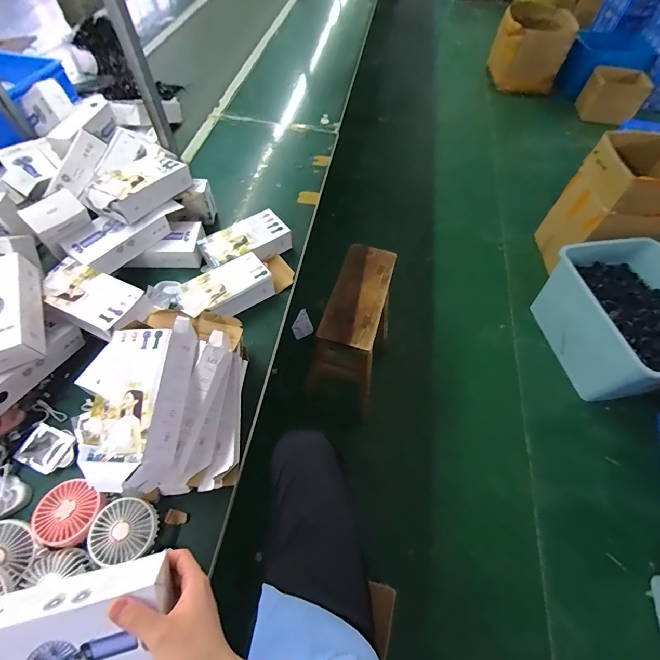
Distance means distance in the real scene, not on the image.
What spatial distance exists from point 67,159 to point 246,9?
118.8 centimetres

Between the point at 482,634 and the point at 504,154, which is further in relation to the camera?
the point at 504,154

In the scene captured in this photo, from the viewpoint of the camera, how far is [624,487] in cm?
133.3

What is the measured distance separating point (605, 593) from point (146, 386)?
64.55 inches

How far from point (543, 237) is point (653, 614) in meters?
1.538

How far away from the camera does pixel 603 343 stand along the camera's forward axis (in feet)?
4.368

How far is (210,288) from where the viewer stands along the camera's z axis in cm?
72.4

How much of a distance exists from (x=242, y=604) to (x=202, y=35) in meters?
1.748

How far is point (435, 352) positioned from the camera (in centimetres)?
167.6

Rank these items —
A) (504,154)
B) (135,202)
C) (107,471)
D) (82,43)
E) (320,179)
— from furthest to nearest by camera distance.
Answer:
(504,154) → (82,43) → (320,179) → (135,202) → (107,471)

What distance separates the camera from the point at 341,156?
7.631 feet

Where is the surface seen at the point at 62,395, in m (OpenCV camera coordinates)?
(-0.500, 0.123, 0.661)

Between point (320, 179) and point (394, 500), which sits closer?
point (320, 179)

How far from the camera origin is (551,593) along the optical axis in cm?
134.4

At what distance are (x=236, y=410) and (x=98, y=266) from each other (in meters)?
0.422

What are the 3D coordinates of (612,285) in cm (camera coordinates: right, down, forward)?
(112.9, -17.7, 141.1)

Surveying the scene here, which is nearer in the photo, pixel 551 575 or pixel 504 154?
pixel 551 575

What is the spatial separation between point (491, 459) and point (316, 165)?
49.55 inches

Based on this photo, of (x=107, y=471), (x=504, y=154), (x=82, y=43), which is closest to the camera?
(x=107, y=471)

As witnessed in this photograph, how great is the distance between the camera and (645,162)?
4.793 feet

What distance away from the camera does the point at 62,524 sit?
504 millimetres

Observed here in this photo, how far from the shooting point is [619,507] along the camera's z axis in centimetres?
131.4

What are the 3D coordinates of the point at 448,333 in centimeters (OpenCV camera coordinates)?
(56.1, 1.6, 167.9)
